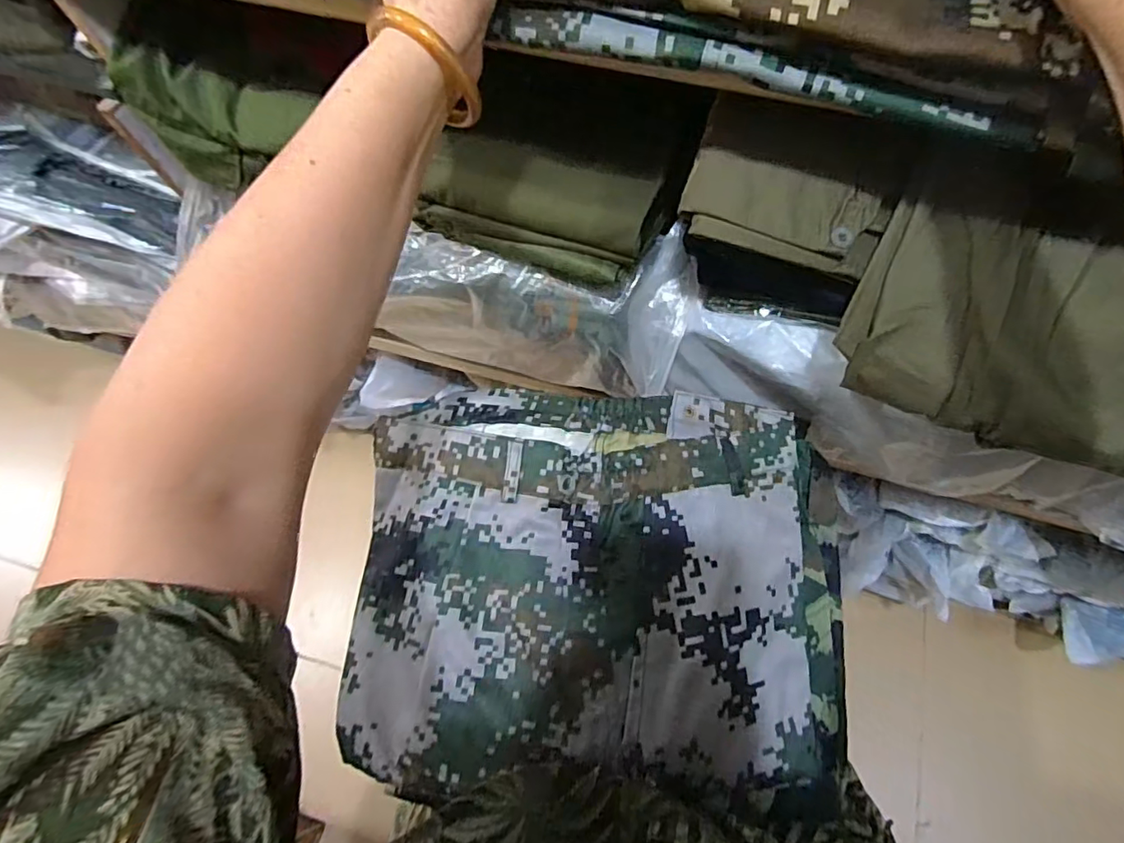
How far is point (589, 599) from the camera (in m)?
0.384
